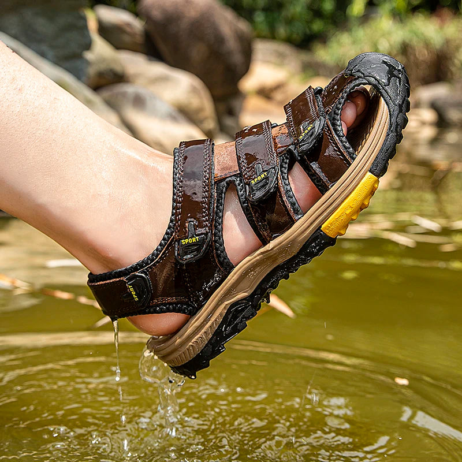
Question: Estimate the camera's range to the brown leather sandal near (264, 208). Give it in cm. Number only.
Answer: 76.1

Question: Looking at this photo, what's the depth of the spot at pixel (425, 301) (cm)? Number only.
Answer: 103.7

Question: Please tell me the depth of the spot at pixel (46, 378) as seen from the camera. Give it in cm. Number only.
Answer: 85.7

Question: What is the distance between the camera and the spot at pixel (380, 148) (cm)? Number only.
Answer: 73.8

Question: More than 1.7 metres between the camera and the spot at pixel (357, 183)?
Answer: no

